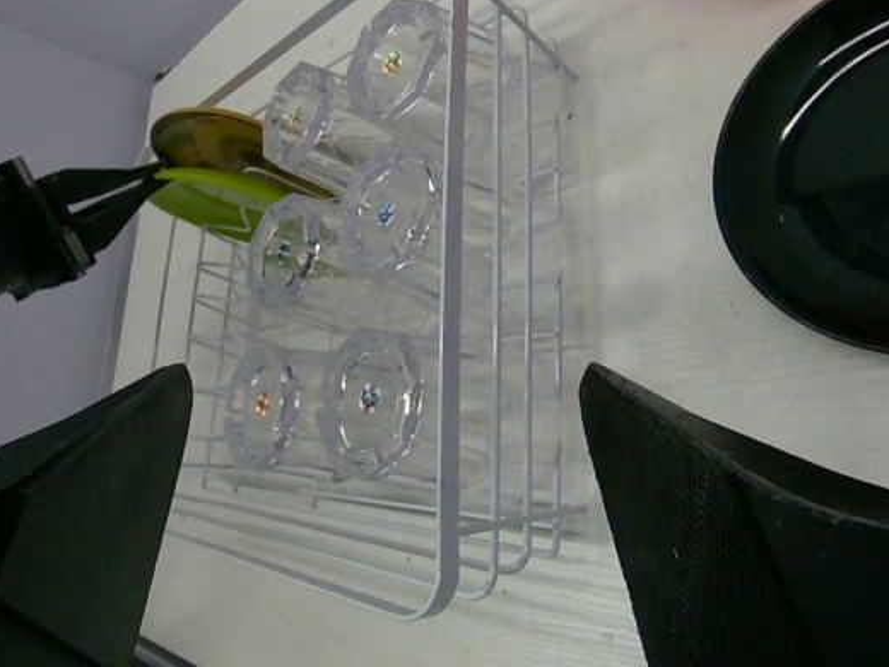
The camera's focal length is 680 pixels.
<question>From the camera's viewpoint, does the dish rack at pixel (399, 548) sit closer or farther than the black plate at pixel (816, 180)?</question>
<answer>farther</answer>
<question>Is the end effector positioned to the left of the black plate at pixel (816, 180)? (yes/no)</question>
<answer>Yes</answer>
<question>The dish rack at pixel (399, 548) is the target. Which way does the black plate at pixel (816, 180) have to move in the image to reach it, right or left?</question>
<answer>left</answer>
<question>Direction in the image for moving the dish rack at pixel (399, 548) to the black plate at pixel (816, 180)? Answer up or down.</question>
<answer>up</answer>
